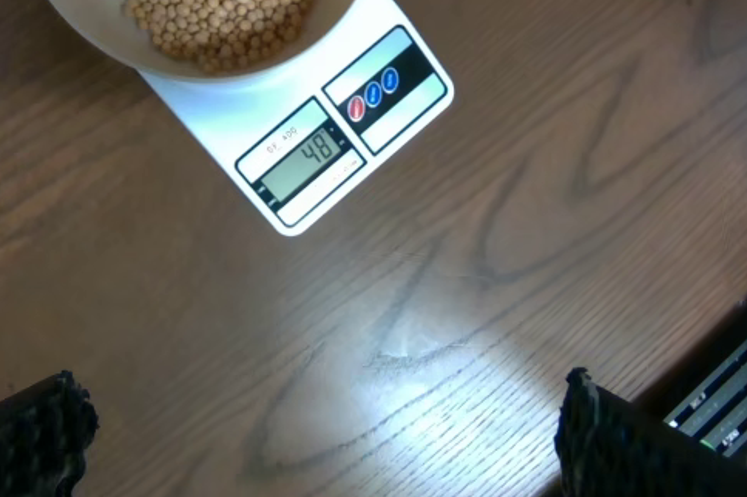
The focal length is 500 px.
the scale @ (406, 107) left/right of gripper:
Right.
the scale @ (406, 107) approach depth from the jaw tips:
0.26m.
